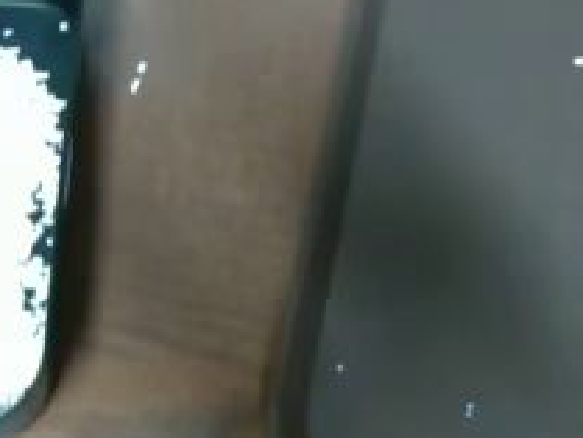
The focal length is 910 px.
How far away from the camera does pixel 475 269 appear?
1.108ft

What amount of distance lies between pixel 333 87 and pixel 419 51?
4.0 cm

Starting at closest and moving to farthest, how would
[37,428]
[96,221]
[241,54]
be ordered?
1. [37,428]
2. [96,221]
3. [241,54]

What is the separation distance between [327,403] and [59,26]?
0.179 metres

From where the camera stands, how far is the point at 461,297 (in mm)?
334

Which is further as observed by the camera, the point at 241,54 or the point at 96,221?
the point at 241,54

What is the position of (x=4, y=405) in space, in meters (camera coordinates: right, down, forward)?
(-0.087, 0.059, 0.315)

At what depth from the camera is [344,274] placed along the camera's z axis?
337mm

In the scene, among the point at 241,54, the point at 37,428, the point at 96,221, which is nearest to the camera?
the point at 37,428

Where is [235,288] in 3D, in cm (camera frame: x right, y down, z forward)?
(-1.8, 2.5, 33.6)

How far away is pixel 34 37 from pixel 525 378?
0.738 feet

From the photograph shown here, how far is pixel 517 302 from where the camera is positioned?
0.333m

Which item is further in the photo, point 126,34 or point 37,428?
point 126,34

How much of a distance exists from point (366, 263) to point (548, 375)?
79mm

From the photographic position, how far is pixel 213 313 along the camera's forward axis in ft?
1.090

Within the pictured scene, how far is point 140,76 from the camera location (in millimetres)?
371

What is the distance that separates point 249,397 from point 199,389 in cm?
1.7

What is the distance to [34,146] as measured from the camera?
0.355 meters

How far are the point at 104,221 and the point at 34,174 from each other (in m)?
0.029

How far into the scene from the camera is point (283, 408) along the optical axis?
12.52 inches

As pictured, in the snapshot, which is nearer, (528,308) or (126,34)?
(528,308)

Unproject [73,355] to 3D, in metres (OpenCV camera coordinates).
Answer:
(-0.069, 0.046, 0.326)

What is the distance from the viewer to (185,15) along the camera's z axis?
384 mm
